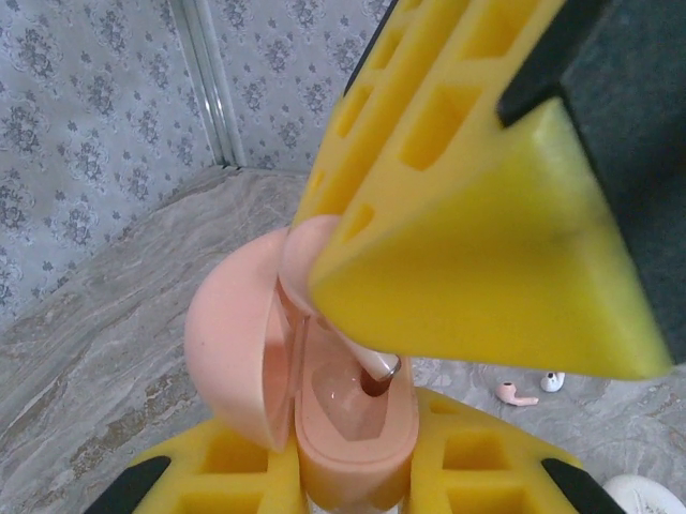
1. Give the depth of the spot at (242, 165) relative to the camera.
~780 mm
2. I wonder if the spot at (177, 109) is further away from the camera than the spot at (378, 432).
Yep
3. What's the range from the camera to the spot at (18, 89)?
~443 mm
